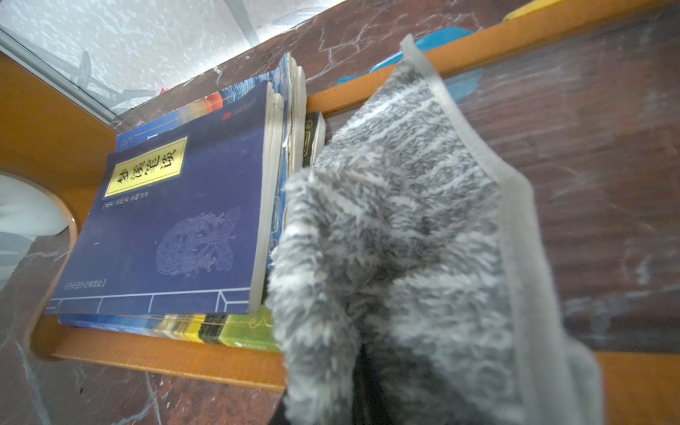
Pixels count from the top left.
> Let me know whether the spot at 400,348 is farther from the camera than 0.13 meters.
no
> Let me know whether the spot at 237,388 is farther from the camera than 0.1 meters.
yes
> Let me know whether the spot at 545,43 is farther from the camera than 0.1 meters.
yes
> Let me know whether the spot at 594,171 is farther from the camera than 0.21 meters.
no
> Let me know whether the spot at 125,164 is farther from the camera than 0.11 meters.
yes
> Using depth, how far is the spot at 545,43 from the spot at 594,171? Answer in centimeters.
Around 8.4 centimeters, point to point.
